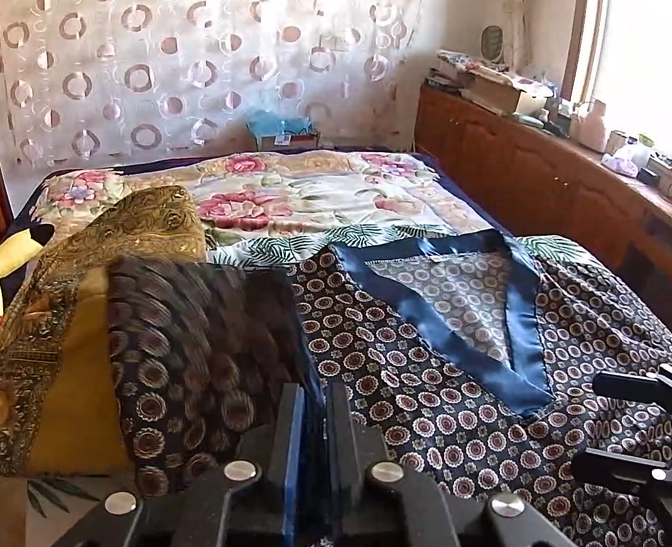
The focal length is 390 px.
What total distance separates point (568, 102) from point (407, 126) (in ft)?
3.18

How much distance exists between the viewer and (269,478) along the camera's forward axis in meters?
0.07

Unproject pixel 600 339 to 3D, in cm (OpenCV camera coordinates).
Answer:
(27.6, 6.2, 33.1)

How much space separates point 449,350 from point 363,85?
1983 millimetres

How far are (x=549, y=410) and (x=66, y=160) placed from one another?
214.1 cm

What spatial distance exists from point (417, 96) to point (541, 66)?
2.531ft

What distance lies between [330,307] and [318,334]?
1.23 inches

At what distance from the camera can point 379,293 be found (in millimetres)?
343

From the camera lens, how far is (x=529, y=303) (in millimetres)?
369

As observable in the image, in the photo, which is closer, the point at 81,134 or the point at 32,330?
the point at 32,330

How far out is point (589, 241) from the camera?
1.31 meters

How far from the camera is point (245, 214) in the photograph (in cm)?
102.0

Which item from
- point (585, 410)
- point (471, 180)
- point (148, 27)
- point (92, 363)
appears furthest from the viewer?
point (471, 180)

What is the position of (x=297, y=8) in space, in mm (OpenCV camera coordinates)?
(-172, -1333, 1610)

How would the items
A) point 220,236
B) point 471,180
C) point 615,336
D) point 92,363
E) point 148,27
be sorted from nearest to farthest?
point 92,363, point 615,336, point 220,236, point 148,27, point 471,180

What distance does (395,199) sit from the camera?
1207 mm

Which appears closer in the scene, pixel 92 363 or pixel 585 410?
pixel 92 363

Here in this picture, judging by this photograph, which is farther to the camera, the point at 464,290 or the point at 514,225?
the point at 514,225

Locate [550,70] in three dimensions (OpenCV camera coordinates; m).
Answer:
(1.165, -1.116, 1.656)

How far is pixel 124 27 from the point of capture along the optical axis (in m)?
1.34

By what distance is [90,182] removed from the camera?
40.40 inches

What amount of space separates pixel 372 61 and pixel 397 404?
2066 millimetres

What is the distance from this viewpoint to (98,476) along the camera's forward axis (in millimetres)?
160
